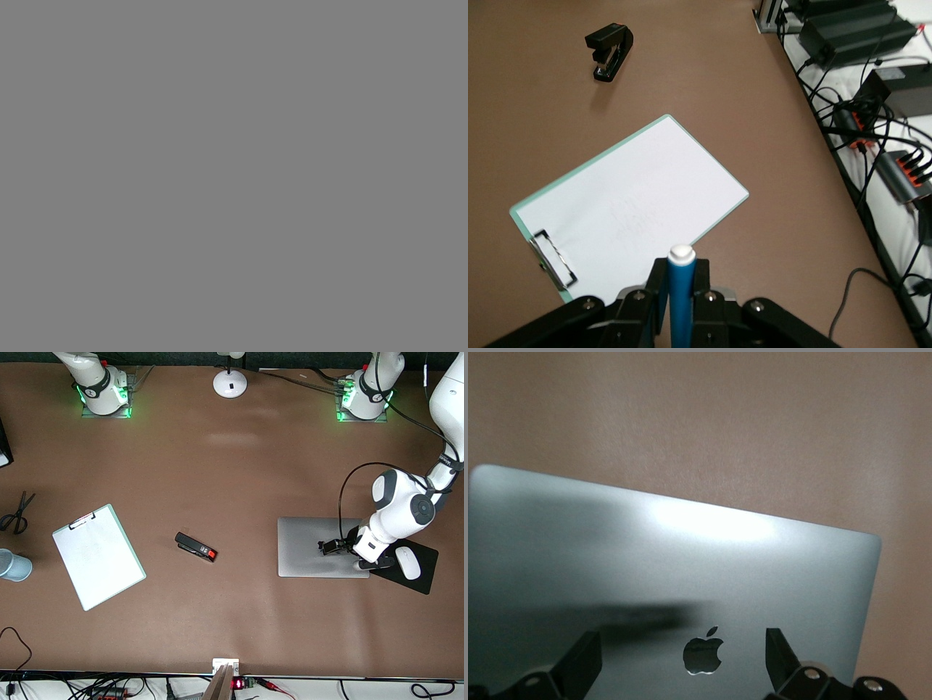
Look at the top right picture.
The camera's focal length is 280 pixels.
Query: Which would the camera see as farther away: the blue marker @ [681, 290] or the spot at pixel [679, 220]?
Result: spot at pixel [679, 220]
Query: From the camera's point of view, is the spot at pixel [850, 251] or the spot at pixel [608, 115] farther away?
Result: spot at pixel [608, 115]
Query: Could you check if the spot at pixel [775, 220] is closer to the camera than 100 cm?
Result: Yes.
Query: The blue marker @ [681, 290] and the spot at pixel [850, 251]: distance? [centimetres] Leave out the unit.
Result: 38.1
